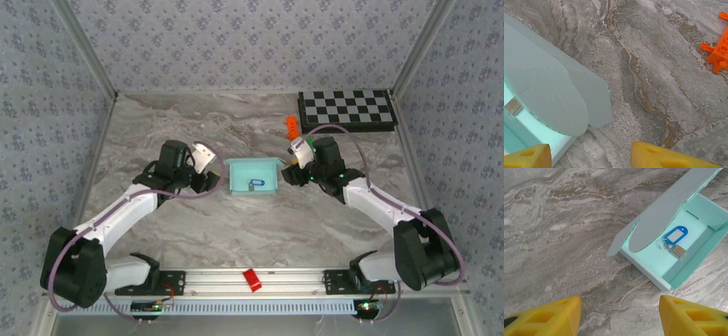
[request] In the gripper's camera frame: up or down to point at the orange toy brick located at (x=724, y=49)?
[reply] From the wrist cam's viewpoint, getting the tool on the orange toy brick located at (x=724, y=49) means going up.
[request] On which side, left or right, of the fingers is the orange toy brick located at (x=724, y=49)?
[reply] With the gripper as reference, the orange toy brick located at (x=724, y=49) sits to the right.
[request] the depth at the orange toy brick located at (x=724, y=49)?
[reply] The camera sees the orange toy brick located at (x=724, y=49) at a depth of 21.7 cm.
